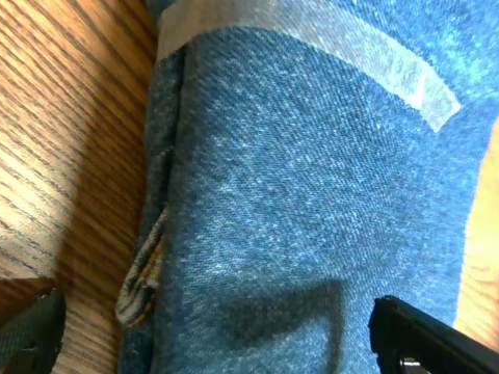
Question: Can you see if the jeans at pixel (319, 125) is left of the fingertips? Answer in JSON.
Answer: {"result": false}

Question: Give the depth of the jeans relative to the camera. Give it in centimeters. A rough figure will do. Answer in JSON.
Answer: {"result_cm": 8}

